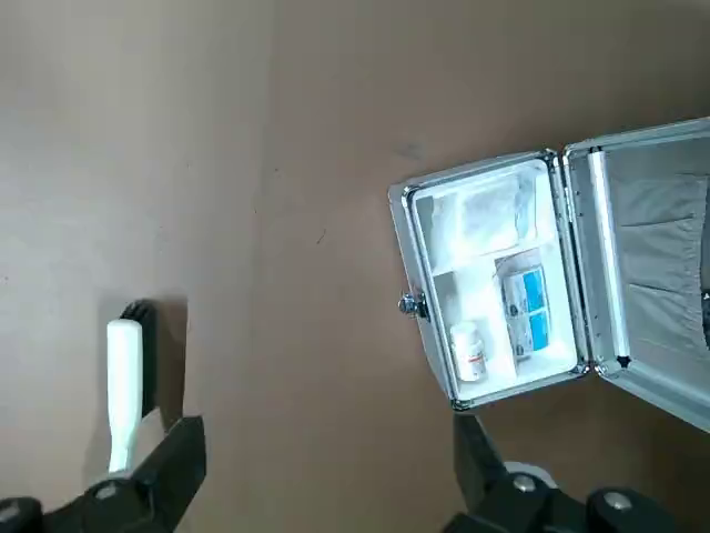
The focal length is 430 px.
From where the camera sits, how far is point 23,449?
1.838ft

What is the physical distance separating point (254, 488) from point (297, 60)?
0.562m

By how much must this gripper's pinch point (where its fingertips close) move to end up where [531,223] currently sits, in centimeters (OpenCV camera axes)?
(19.5, -10.2, 29.8)

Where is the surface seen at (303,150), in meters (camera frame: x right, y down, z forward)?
(-0.064, -0.142, 0.516)

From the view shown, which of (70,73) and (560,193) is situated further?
(70,73)

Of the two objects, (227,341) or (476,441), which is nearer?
(476,441)

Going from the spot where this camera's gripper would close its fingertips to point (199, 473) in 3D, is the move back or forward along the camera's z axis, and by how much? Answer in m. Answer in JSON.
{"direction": "back", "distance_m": 0.024}

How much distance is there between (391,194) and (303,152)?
118 mm

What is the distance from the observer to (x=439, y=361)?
46.4 centimetres

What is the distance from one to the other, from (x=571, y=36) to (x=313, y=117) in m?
0.328

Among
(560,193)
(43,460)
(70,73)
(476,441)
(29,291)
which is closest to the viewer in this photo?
(476,441)

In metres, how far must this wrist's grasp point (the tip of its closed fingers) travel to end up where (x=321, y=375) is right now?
0.428

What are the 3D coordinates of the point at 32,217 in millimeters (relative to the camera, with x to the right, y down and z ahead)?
(-386, -61, 508)

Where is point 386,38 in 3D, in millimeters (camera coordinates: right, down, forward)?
(35, -269, 499)

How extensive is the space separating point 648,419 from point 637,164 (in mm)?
437

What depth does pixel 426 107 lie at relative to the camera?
1.698 feet

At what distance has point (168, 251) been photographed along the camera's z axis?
20.75 inches

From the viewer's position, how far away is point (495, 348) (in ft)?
1.561

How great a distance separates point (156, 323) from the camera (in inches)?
21.36

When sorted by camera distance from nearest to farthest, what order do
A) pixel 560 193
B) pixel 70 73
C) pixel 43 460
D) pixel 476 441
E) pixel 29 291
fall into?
pixel 476 441
pixel 560 193
pixel 70 73
pixel 29 291
pixel 43 460

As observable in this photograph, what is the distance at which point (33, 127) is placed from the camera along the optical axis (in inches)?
19.25

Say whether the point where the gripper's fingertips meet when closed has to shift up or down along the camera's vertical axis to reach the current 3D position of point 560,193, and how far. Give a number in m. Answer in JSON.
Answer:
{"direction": "up", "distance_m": 0.130}

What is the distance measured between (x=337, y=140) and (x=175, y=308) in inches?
11.45

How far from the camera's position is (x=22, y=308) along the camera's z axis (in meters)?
0.527

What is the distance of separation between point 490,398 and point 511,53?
406 mm

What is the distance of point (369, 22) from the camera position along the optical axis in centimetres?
49.5
